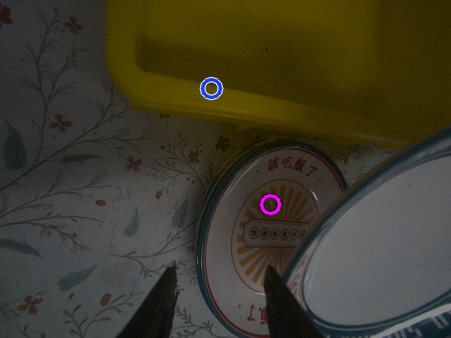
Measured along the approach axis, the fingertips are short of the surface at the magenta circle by 11.1 centimeters.
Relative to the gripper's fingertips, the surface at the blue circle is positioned 0.2 centimeters to the left, 7.8 centimeters up and 4.8 centimeters forward.
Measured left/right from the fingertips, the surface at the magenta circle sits 6.0 centimeters to the right.
